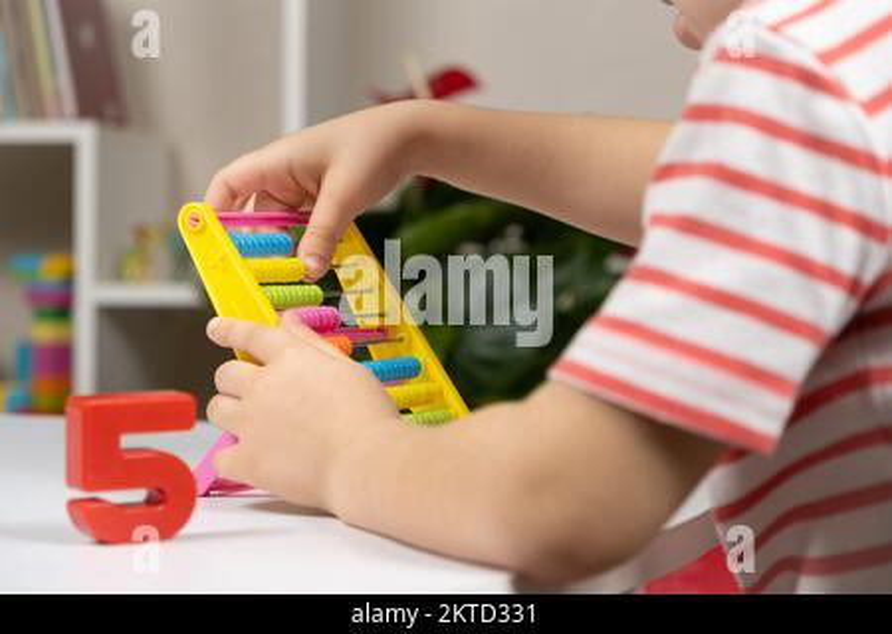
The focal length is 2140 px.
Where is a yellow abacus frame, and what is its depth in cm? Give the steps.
Pixel: (349, 276)
Edge pixels: (181, 232), (466, 407)
Apparent span = √((466 - 181)² + (407 - 232)²) = 334 px
Real span ≈ 17.0 cm
Distance from the camera = focal length × real span / apparent span = 2140 × 17.0 / 334 = 108.9 cm
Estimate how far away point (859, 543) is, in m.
0.962
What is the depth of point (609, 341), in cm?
87.7
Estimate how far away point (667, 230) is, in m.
0.875
